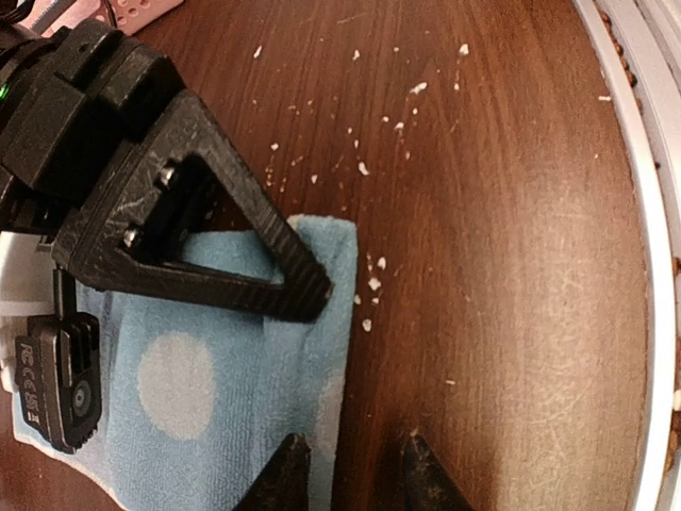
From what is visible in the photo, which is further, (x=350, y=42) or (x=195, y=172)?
(x=350, y=42)

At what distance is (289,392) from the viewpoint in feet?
0.379

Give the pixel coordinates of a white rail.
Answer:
(651, 213)

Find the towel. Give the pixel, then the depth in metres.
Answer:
(213, 374), 0.127 metres

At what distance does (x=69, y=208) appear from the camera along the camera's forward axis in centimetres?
8.3

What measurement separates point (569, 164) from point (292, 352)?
125 millimetres

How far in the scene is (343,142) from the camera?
14.7 cm

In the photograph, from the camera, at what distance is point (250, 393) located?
0.121 metres

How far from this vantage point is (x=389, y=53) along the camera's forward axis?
0.152 m

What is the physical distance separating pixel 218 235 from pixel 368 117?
0.081 m

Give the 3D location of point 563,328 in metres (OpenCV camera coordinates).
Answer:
(0.073, 0.021, 0.106)

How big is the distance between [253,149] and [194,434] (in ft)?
0.425

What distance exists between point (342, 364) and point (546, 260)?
0.080 m

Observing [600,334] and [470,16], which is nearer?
[600,334]

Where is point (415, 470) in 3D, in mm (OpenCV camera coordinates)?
(16, 49, 76)

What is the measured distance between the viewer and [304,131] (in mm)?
154

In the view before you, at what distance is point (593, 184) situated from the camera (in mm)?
113

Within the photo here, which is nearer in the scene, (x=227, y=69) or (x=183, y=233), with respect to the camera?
(x=183, y=233)

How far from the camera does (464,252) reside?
0.122m
